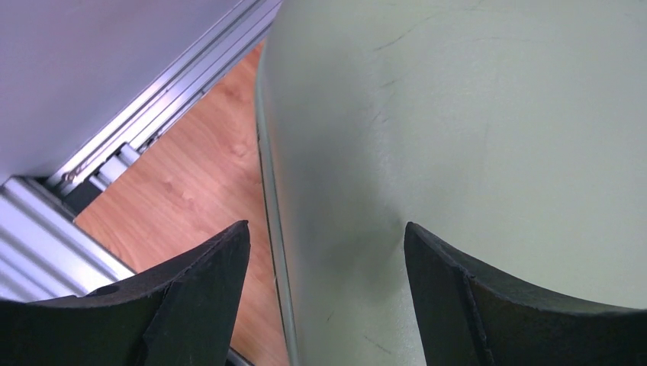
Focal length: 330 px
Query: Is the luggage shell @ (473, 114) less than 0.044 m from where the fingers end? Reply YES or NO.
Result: NO
